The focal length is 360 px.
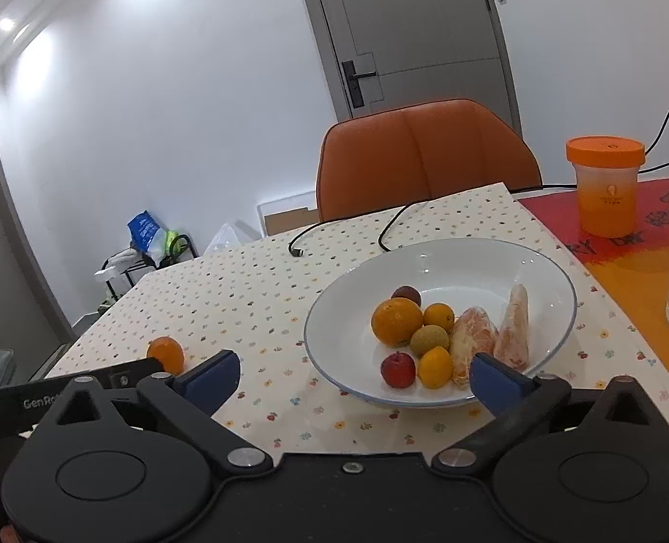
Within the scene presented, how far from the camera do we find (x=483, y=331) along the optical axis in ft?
0.736

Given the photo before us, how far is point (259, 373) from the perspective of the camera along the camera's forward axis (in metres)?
0.294

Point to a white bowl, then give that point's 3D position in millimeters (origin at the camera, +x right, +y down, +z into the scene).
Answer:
[463, 258], at (119, -12, 318)

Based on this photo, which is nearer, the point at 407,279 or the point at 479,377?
the point at 479,377

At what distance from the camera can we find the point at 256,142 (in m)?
1.689

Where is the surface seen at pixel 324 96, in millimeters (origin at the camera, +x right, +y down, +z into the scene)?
(-54, -824, 1561)

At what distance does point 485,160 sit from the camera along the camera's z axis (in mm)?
677

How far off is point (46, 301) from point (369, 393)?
287.3 cm

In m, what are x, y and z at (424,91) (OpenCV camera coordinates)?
(0.411, -0.839, 1.483)

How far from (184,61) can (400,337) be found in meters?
1.875

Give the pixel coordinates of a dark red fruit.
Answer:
(407,294)

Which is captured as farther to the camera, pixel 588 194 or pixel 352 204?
pixel 352 204

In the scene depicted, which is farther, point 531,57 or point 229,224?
point 229,224

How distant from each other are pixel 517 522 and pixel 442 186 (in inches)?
29.13

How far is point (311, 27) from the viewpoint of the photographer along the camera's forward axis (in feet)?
4.607

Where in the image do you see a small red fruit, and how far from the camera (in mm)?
(397, 370), 225 mm

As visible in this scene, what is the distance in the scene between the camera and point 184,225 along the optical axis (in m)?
1.928

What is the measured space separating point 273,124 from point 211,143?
0.347 meters

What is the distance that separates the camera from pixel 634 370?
0.549ft

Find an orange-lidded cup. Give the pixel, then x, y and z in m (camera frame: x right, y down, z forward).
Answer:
(606, 181), at (0.288, -0.096, 0.295)

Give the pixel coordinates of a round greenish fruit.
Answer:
(430,340)

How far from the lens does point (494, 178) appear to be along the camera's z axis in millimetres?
674
